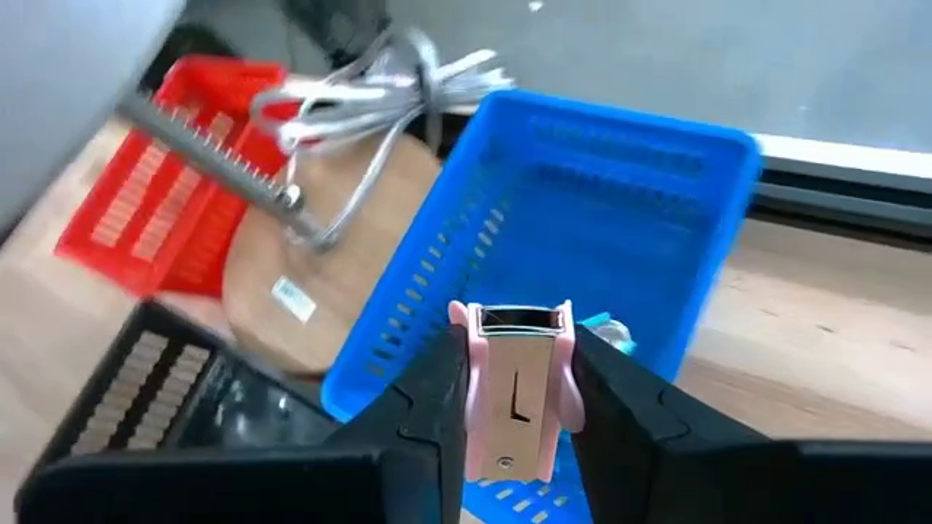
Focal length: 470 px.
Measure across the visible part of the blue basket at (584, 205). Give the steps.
True size: about 11.1 cm
Edges: (413, 221), (687, 339)
Apparent size = sqrt((687 - 413)^2 + (339 - 221)^2) = 298 px
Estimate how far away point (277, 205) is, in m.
0.20
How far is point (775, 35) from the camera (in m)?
0.23
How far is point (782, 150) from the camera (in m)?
0.19
